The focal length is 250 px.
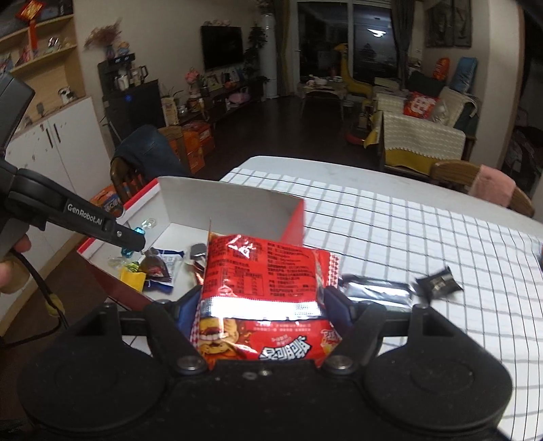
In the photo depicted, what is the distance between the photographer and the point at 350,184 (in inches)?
22.98

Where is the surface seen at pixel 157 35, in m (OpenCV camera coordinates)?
(-1.221, -2.205, 2.002)

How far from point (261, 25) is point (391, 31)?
7.889 feet

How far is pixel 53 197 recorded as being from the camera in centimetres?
12.5

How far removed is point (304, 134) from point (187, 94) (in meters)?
1.611

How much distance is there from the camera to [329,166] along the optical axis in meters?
0.656

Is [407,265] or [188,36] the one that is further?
[188,36]

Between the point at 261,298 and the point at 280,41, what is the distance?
5162mm

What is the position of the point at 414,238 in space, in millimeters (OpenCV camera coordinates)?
(289, 13, 432)

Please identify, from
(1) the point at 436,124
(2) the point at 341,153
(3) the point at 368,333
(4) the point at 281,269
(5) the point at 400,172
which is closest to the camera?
(3) the point at 368,333

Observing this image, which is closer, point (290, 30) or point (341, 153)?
point (341, 153)

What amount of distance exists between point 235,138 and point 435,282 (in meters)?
2.828

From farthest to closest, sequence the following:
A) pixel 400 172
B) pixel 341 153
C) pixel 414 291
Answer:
pixel 341 153, pixel 400 172, pixel 414 291

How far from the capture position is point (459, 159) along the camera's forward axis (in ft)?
5.022

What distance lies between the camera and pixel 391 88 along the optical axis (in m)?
3.574

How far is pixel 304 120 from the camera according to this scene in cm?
320.6

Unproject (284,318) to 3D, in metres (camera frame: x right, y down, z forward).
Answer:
(0.009, 0.040, 0.112)

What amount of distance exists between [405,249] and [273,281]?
1.258ft

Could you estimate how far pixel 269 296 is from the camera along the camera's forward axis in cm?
11.8

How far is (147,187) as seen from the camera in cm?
41.8

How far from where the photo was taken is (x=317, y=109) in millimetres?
3655

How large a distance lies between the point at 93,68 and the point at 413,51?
4.806 metres

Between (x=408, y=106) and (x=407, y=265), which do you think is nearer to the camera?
(x=407, y=265)
